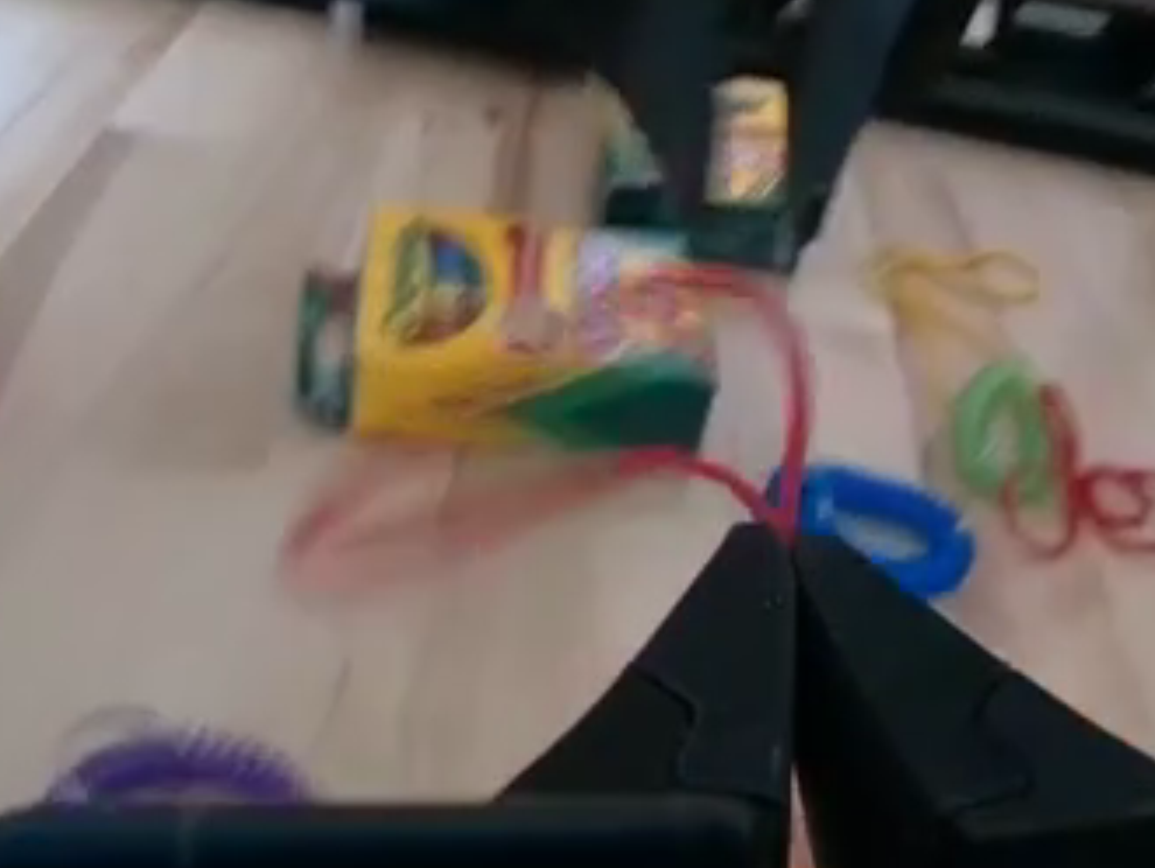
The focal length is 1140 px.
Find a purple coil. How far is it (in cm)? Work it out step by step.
Location: (166, 764)
Opposite edges: (71, 766), (292, 766)
Apparent size = 292 - 71 = 221 px
True size ~ 4.2 cm
Depth = focal length * true size / apparent size = 1140 * 4.2 / 221 = 21.7 cm
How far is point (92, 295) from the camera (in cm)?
32.4
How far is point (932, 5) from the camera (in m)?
0.200
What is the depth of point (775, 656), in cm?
7.8
